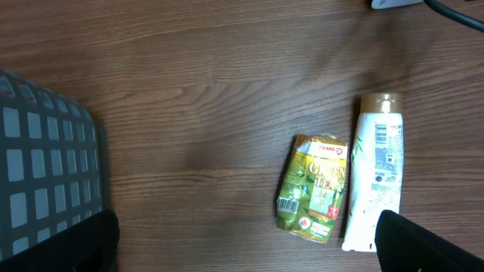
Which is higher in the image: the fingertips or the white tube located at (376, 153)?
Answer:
In the image, the white tube located at (376, 153) appears higher than the fingertips.
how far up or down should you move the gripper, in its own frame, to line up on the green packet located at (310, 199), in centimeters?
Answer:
The gripper should go 13.5 centimeters down.
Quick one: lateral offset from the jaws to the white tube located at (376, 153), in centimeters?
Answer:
Looks like 16.7 centimeters to the right.
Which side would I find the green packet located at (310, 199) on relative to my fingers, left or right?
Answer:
My answer: right.
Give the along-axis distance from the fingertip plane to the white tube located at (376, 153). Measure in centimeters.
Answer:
Close to 19.5 centimeters.
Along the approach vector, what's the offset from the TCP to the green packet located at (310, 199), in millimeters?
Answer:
About 174 millimeters along the axis.
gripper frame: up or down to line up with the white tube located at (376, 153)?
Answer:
Move down.
